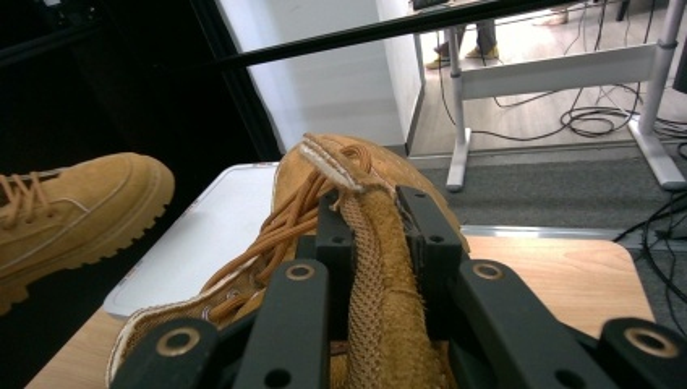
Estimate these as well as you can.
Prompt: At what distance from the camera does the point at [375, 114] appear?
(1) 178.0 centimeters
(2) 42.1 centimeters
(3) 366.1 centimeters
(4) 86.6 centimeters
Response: 1

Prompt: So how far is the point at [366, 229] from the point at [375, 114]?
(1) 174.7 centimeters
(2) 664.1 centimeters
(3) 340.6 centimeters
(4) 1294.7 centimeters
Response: 1

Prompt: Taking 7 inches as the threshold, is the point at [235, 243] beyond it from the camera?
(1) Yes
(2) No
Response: 1

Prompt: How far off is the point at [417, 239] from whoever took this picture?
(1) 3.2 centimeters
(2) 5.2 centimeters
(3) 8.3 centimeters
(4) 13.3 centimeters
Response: 3

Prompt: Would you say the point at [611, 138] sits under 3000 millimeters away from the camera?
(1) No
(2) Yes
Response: 2

